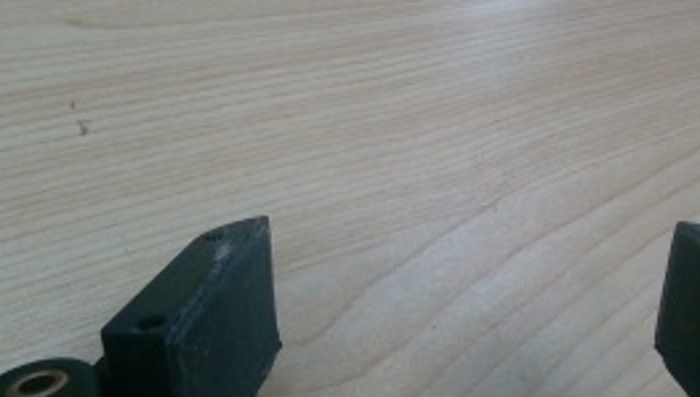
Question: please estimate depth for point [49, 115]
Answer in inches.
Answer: I'd estimate 5.8 inches.

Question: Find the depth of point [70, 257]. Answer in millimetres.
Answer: Roughly 124 millimetres from the viewpoint.

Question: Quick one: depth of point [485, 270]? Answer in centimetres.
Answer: Roughly 13.0 centimetres from the viewpoint.

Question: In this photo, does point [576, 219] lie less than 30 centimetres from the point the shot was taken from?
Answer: Yes.

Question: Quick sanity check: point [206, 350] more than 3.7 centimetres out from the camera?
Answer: Yes.

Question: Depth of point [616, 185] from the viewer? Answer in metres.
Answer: Looks like 0.149 metres.

